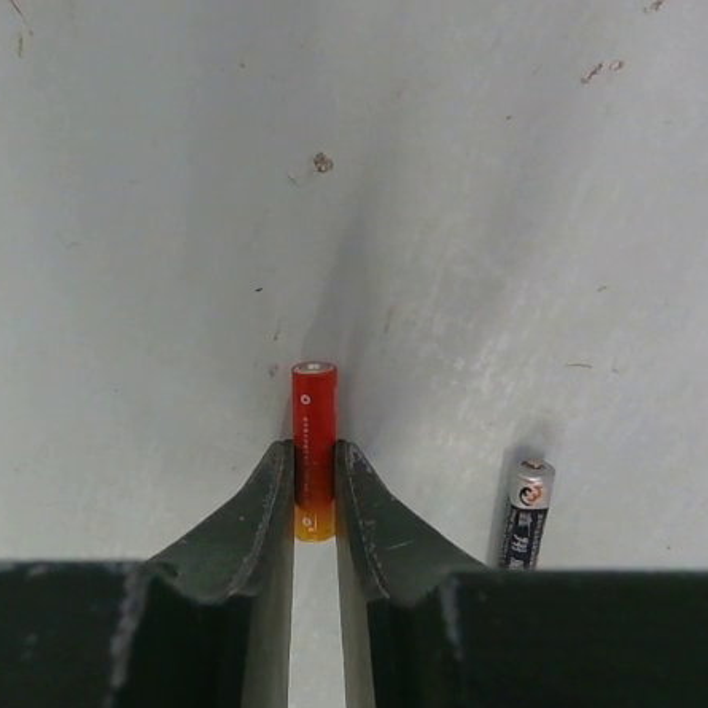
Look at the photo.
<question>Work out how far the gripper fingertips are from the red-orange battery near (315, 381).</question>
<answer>around 2.1 centimetres</answer>
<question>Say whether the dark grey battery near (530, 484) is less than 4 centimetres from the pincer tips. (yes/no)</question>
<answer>no</answer>
